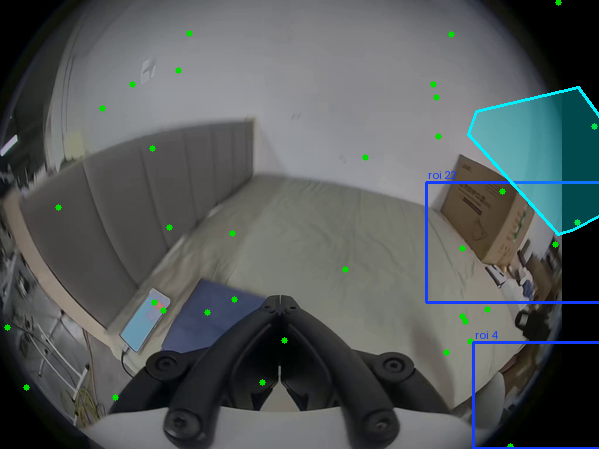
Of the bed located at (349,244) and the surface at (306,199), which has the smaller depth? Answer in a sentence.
Between the surface at (306,199) and the bed located at (349,244), the nearer to the camera turns out to be the bed located at (349,244).

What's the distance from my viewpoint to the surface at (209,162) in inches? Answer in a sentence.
The camera depth at the surface at (209,162) is 22.4 inches.

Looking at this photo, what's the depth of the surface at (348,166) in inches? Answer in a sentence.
The camera sees the surface at (348,166) at a depth of 38.2 inches.

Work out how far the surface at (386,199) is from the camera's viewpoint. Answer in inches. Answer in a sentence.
The z-distance from the camera to the surface at (386,199) is 36.7 inches.

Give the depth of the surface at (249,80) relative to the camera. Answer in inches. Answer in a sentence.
Along the camera's viewing axis, the surface at (249,80) is 30.5 inches out.

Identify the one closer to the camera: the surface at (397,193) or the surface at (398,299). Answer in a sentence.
Of the surface at (397,193) and the surface at (398,299), the camera is closer to the surface at (398,299).

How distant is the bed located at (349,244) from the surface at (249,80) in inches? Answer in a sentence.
The surface at (249,80) and the bed located at (349,244) are 43.0 inches apart.

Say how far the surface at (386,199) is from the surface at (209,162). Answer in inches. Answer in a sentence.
Measured in 3D, the distance from the surface at (386,199) to the surface at (209,162) is 40.3 inches.

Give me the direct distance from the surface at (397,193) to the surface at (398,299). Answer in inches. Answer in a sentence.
The surface at (398,299) lies at a distance from the surface at (397,193) of about 35.3 inches.

